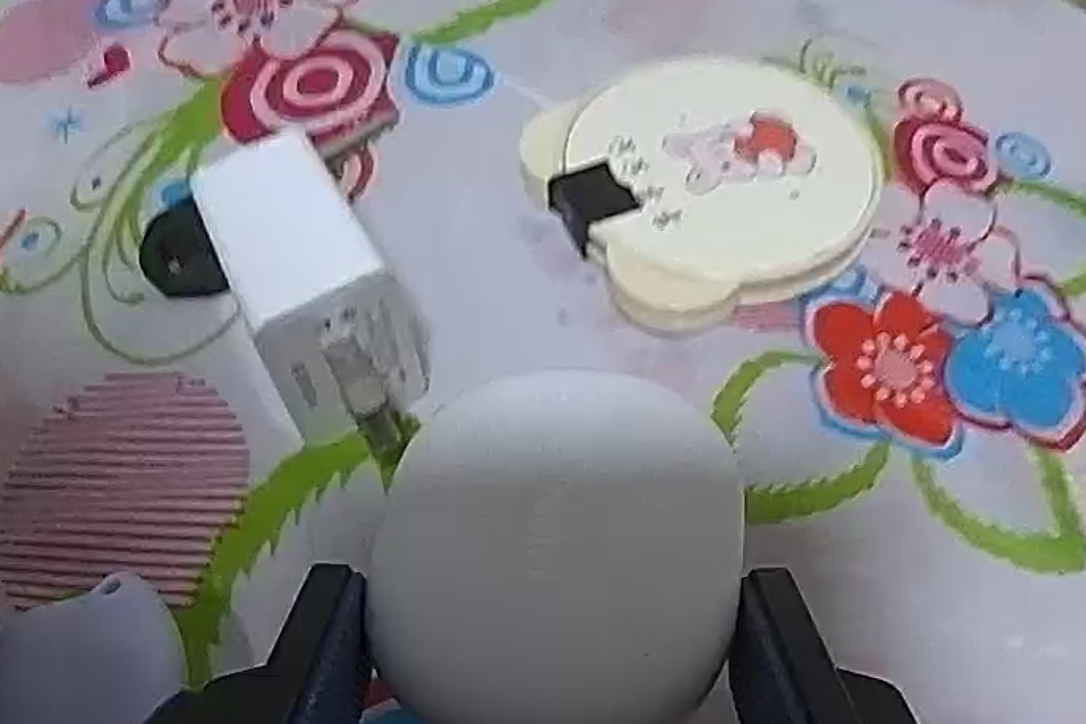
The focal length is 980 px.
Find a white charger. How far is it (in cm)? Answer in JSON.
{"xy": [334, 324], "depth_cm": 16.4}
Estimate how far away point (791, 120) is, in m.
0.219
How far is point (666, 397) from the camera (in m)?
0.128
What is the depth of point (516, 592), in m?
0.113
